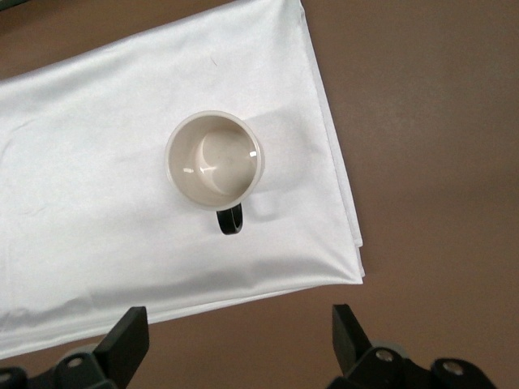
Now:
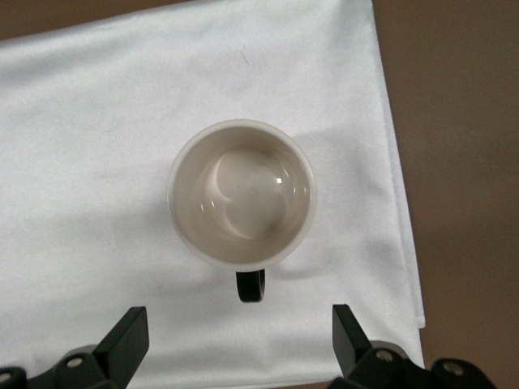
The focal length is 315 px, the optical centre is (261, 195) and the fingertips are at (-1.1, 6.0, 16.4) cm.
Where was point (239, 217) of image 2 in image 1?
[222, 179]
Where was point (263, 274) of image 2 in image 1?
[239, 215]
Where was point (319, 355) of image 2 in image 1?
[287, 273]
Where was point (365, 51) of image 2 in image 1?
[298, 48]
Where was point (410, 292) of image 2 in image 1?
[348, 221]
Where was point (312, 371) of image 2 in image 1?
[283, 284]
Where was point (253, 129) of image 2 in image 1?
[218, 116]
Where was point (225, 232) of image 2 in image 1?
[213, 192]
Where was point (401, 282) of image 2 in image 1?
[340, 214]
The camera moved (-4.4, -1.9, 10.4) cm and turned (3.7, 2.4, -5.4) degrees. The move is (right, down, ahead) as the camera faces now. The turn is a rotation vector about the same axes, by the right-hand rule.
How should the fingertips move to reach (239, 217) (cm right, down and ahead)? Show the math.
Match in image 1: (222, 179)
Lens distortion: small
With the camera's turn undone = (222, 179) rotated by (-3.7, -2.4, 5.4) degrees = (209, 195)
Parallax in x = 209 − 239 = -30 px
Pixels from centre = 209 − 261 = -52 px
Depth = (focal length × move right − pixels from centre × move ahead) / parallax = (315 × (-4.4) − (-52) × 10.4) / (-30) = (-1386 − (-540.8)) / (-30) = -845.2 / (-30) = 28.2 cm
Right of the camera = (x − centre x) × depth / focal length = (239 − 261) × 28.2 / 315 = -2.0 cm
Down from the camera = (y − centre y) × depth / focal length = (217 − 195) × 28.2 / 315 = 2.0 cm
Offset = (right, down, depth) − fingertips = (-2.0, 2.0, 28.2) − (-1.1, 6.0, 16.4) = (-0.9, -4.0, 11.8) cm
Between the fingers? no
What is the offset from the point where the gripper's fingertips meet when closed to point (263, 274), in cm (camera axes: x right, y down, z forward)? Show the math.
Match in image 1: (239, 215)
Lens distortion: small
With the camera's turn undone = (239, 215) rotated by (-3.7, -2.4, 5.4) degrees = (223, 233)
Parallax in y = 233 − 274 = -41 px
Pixels from centre = 233 − 195 = 38 px
Depth = (focal length × move down − pixels from centre × move ahead) / parallax = (315 × (-1.9) − 38 × 10.4) / (-41) = (-598.5 − 395.2) / (-41) = -993.7 / (-41) = 24.2 cm
Right of the camera = (x − centre x) × depth / focal length = (263 − 261) × 24.2 / 315 = 0.2 cm
Down from the camera = (y − centre y) × depth / focal length = (274 − 195) × 24.2 / 315 = 6.1 cm
Offset = (right, down, depth) − fingertips = (0.2, 6.1, 24.2) − (-1.1, 6.0, 16.4) = (1.3, 0.1, 7.8) cm
Between the fingers? no
